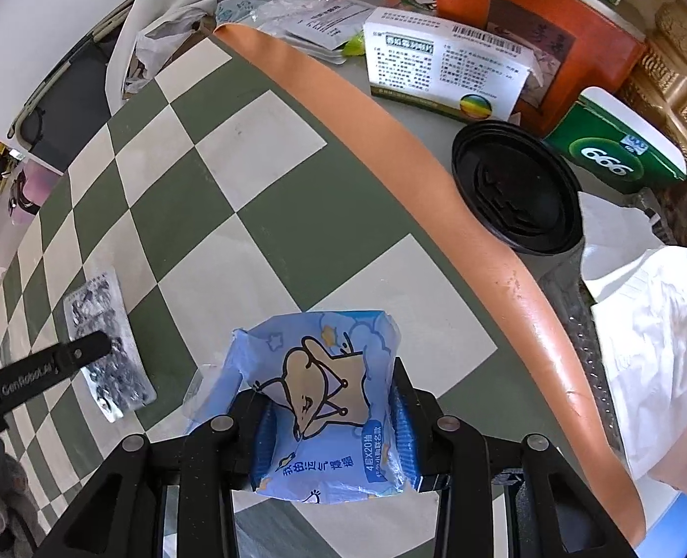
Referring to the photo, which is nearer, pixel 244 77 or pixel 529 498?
pixel 529 498

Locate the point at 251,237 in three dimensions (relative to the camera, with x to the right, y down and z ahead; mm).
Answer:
(-57, -26, 181)

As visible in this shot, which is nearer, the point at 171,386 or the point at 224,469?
the point at 224,469

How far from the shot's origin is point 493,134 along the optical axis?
0.543 feet

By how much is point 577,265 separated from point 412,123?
0.448 feet

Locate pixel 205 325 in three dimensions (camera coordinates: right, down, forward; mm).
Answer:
(-85, 29, 175)

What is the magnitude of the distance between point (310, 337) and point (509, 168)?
0.523ft

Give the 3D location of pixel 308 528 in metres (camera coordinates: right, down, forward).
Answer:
(-0.020, 0.153, 0.141)

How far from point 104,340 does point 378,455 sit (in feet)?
0.666

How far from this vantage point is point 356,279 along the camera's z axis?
16.8cm

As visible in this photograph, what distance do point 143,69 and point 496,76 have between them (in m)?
0.745

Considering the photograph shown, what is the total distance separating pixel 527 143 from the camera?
0.162m

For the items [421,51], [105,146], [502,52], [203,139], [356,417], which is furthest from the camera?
[105,146]

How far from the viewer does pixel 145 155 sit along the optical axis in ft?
0.703

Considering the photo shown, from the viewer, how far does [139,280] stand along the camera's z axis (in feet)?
0.621

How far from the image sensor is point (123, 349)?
0.177 metres

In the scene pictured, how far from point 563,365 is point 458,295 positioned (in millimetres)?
73

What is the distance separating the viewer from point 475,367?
0.149m

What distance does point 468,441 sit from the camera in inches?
2.66

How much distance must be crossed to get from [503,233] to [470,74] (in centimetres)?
9.9

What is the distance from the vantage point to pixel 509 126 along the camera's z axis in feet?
0.530

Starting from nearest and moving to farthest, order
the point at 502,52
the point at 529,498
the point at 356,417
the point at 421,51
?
1. the point at 529,498
2. the point at 356,417
3. the point at 502,52
4. the point at 421,51

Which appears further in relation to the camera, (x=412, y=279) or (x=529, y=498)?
(x=412, y=279)
